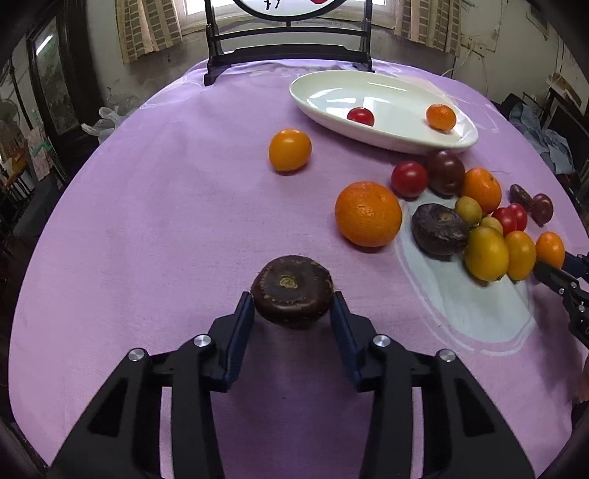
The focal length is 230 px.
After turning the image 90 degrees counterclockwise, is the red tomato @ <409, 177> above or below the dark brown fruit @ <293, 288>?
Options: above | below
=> above
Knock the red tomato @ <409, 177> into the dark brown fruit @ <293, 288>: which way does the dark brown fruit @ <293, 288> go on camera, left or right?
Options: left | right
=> left
